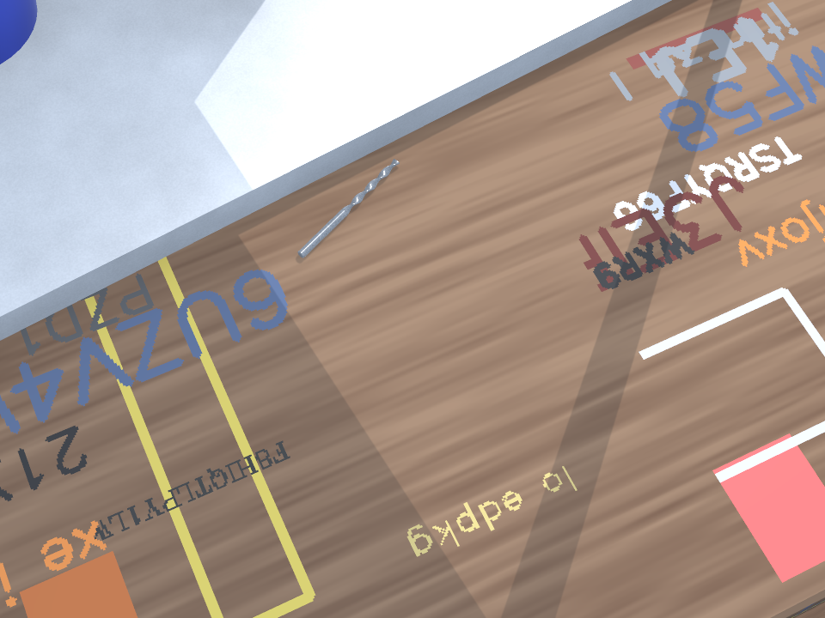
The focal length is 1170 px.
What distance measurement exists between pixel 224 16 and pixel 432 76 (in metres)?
0.085

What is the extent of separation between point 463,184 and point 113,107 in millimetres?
132

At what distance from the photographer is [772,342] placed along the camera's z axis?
40.6 cm

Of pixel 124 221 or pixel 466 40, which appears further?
pixel 466 40

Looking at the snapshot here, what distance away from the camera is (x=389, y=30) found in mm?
448

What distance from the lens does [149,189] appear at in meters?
0.414

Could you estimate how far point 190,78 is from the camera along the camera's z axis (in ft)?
1.430

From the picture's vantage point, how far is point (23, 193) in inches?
16.22

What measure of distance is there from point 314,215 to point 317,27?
7.7cm

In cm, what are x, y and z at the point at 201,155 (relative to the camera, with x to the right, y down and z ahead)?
(-7.6, -5.5, 42.0)

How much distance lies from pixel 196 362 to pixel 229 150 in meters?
0.079

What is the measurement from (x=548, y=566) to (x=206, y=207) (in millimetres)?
170

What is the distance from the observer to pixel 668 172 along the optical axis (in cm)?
43.7

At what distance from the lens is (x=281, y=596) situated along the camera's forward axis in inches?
14.31

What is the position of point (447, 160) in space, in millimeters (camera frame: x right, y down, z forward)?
(13, -56, 438)

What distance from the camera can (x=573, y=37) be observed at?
0.455 meters

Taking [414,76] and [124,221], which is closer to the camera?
[124,221]

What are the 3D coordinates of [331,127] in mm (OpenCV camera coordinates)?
(-30, -66, 427)

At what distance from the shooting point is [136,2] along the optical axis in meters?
0.452

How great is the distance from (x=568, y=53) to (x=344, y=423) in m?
0.178
